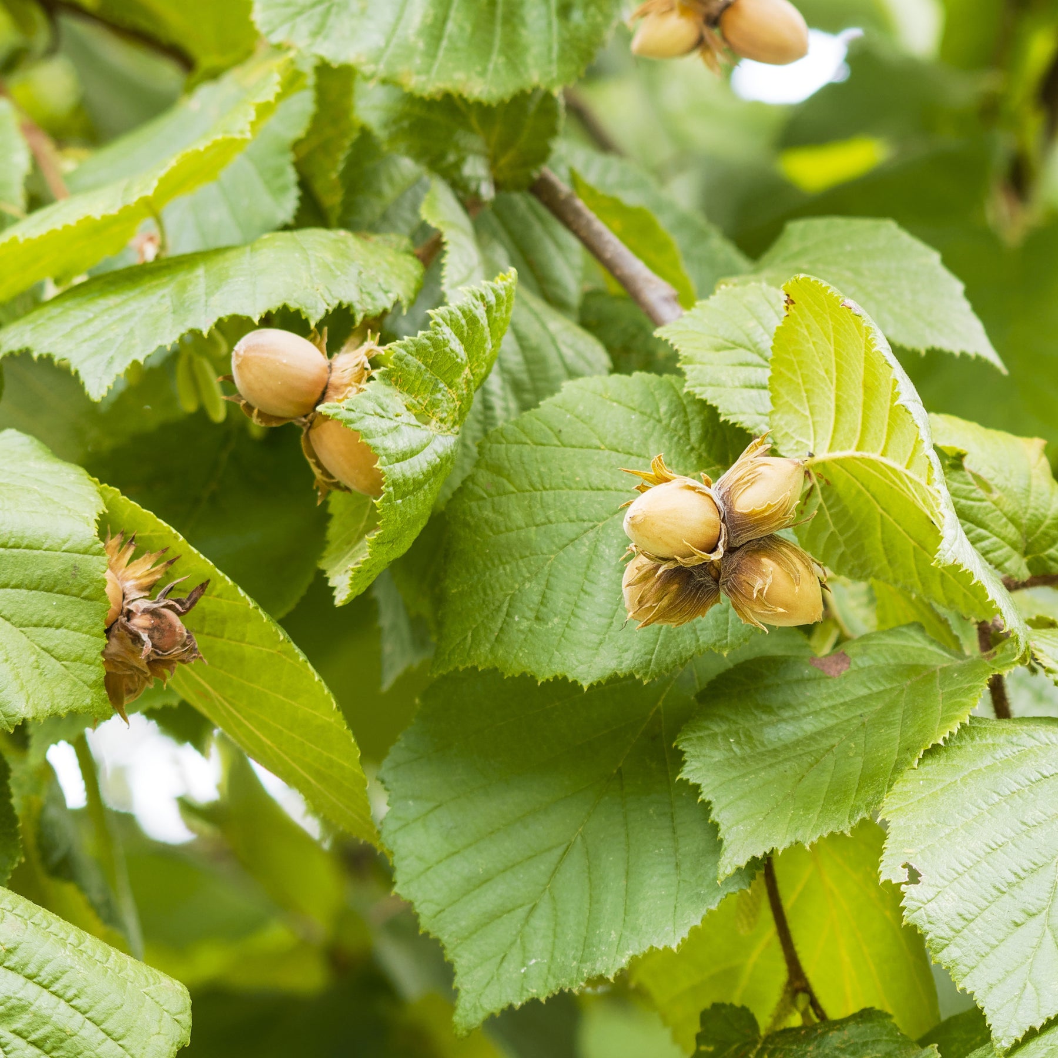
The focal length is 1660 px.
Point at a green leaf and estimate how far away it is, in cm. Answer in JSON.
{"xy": [546, 830], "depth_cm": 35.2}
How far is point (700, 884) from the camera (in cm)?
33.8
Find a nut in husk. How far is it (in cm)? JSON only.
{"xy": [143, 622], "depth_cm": 32.3}
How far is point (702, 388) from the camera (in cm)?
35.3
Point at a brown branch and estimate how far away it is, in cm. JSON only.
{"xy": [787, 945], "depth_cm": 36.2}
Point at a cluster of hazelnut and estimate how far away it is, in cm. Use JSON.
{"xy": [720, 545], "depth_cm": 30.8}
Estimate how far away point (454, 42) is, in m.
0.394
